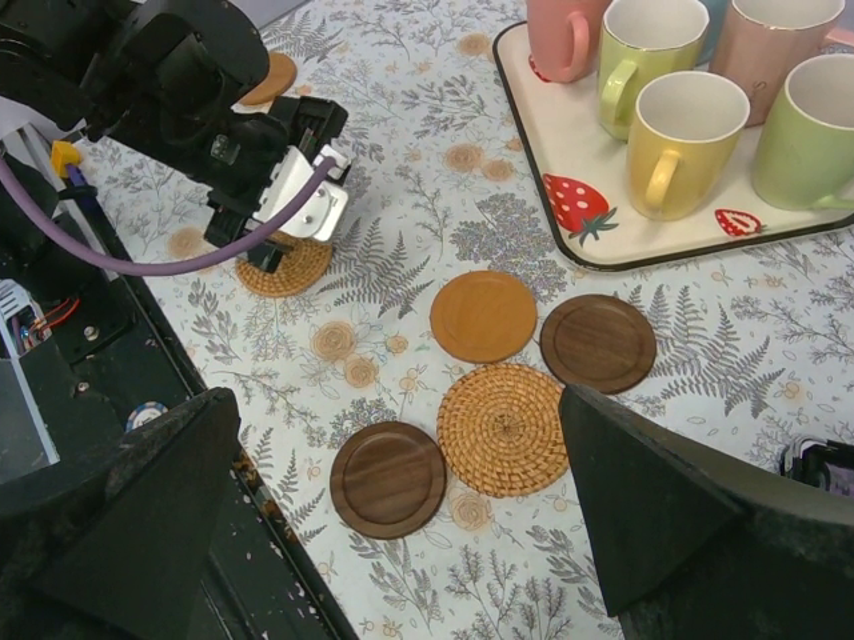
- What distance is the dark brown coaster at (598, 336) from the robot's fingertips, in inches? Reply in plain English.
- 14.0 in in a straight line.
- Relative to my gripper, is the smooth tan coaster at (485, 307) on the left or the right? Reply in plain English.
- My answer: right.
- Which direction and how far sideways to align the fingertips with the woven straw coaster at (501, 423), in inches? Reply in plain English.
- About 3.0 in to the right.
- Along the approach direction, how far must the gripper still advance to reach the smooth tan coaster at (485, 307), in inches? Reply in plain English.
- 9.9 in in the pointing direction.
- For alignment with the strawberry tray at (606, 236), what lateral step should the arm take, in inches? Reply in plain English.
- My estimate is 7.2 in to the right.
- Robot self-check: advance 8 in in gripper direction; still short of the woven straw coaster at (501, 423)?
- Nope.
